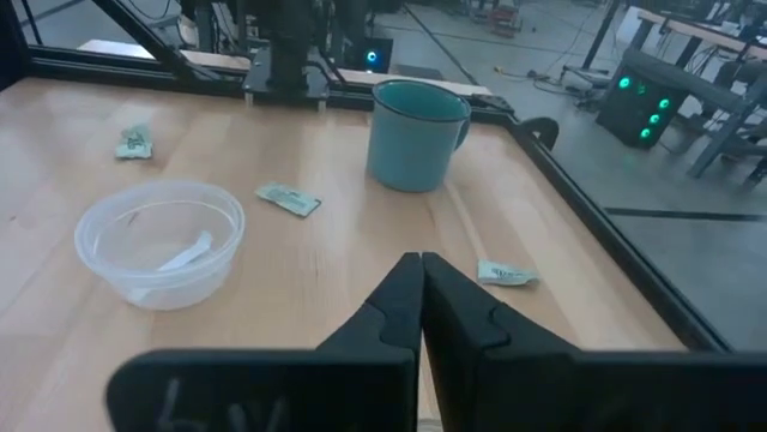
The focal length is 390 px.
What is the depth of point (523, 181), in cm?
51.9
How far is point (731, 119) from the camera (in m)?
2.585
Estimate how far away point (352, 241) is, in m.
0.372
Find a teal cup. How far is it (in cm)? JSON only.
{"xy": [400, 127], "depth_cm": 40.7}
